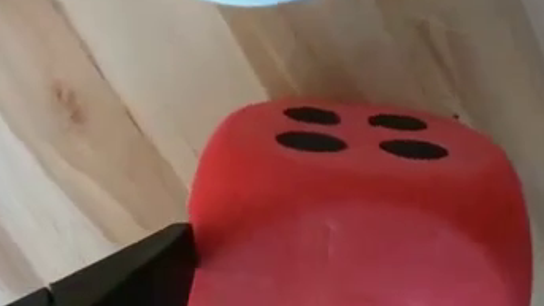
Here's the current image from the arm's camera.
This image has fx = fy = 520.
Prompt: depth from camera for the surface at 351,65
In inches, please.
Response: 6.8 inches

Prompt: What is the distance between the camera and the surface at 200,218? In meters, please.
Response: 0.109 meters

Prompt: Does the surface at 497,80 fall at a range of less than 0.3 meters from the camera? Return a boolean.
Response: true

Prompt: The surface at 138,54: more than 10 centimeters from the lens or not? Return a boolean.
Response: true

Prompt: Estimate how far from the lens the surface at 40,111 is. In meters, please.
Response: 0.188 meters

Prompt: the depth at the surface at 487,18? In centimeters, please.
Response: 16.3 centimeters

